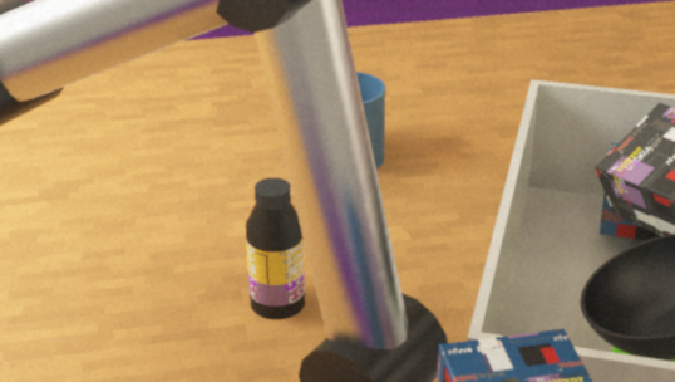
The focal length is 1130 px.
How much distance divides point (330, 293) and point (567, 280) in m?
0.363

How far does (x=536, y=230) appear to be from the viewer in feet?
3.577

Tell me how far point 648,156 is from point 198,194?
17.64 inches

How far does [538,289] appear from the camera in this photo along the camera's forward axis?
1012 millimetres

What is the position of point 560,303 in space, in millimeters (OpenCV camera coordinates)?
(195, 99, 995)

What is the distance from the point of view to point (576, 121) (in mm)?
1105

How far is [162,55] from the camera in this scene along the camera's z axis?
143.2 centimetres

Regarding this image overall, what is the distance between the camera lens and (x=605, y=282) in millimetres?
872

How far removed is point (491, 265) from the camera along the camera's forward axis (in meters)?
0.845

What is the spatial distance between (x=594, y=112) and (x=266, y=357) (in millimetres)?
404

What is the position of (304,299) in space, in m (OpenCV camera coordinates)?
(-0.029, 0.095, 0.996)

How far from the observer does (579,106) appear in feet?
3.594

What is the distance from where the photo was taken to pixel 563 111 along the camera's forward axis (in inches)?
43.40

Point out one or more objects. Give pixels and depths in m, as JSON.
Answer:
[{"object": "bottle", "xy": [275, 251], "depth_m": 0.945}, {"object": "bowl", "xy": [674, 294], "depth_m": 0.871}]
